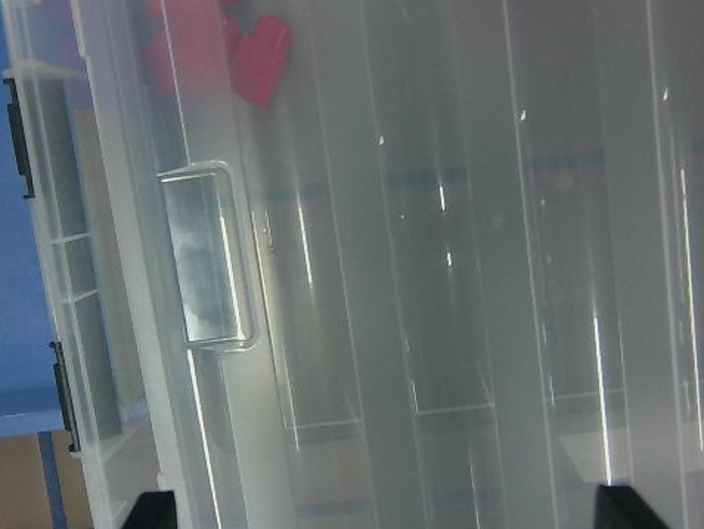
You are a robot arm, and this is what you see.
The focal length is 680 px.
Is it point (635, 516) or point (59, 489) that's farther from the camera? point (59, 489)
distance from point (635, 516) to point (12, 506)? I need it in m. 0.491
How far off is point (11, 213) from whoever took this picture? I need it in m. 0.465
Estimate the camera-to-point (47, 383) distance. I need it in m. 0.481
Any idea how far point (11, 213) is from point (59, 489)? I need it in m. 0.203
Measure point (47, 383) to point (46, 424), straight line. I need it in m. 0.030
